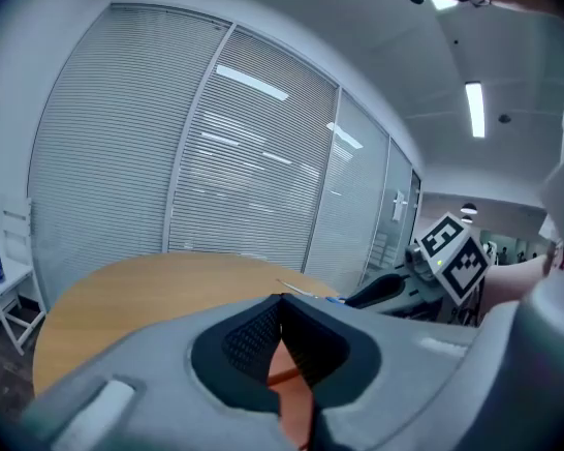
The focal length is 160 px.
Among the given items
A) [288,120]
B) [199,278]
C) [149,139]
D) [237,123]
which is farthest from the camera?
[288,120]

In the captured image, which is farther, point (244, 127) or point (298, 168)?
point (298, 168)

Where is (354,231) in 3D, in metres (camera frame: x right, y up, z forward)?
(0.842, -0.070, 1.705)

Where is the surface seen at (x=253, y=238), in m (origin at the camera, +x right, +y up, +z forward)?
(-0.205, -0.094, 1.112)

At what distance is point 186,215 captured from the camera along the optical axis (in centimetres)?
85.9

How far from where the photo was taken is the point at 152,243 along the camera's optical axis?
781mm

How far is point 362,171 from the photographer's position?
5.167ft

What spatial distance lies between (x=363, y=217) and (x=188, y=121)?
6.223ft

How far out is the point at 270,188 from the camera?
1.096m

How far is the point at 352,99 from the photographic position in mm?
1316

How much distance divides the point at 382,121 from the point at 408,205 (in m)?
1.844

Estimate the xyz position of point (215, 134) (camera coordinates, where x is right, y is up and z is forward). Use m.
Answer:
(-0.414, 0.555, 0.836)

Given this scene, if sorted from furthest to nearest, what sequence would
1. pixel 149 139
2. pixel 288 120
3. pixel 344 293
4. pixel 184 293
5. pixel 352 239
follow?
pixel 344 293
pixel 352 239
pixel 288 120
pixel 149 139
pixel 184 293

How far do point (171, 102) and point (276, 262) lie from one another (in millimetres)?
1325

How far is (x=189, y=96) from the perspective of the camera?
27.48 inches

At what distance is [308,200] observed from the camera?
50.54 inches

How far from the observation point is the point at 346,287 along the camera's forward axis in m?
1.875

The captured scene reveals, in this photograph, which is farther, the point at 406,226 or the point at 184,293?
the point at 406,226

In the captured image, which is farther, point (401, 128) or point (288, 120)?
point (401, 128)

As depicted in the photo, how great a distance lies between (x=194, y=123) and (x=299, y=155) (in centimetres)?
77.1

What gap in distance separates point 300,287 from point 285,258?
0.598 m

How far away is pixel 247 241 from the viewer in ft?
3.582

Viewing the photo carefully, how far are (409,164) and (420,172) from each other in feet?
2.724
